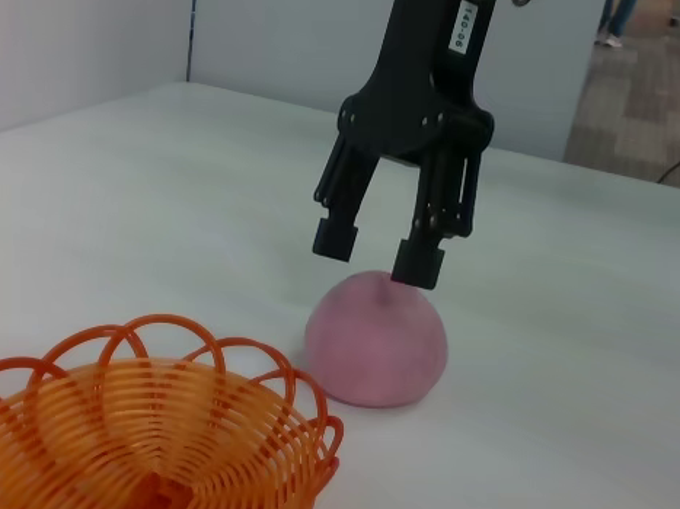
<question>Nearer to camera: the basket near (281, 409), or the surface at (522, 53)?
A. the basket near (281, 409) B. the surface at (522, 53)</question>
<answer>A.</answer>
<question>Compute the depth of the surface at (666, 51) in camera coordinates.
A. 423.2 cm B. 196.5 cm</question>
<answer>A.</answer>
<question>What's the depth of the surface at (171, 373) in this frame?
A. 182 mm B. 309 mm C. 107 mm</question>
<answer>B.</answer>
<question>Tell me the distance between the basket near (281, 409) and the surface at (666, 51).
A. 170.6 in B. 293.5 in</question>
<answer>A.</answer>
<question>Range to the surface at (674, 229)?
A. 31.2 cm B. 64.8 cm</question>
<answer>B.</answer>
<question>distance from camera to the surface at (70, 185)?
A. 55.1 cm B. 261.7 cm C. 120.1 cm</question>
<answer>A.</answer>
